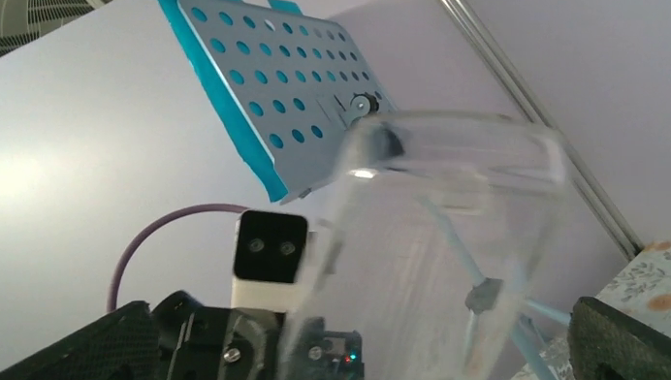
- Identify whichever of point (633,168) and point (248,230) lies farther from the camera.
- Point (633,168).
- Identify whichever of point (413,58) and point (97,377) lies farther from the camera.
- Point (413,58).
- Identify whichever of point (598,188) and point (289,16) lies farther from the camera.
- Point (598,188).
- Please give distance of point (633,168) from point (598,188).
- 10.4 cm.
- What's the camera depth reading for point (3,103)?
- 68.0 cm.
- What distance separates point (97,377) from point (3,103)?
- 79.0 cm.
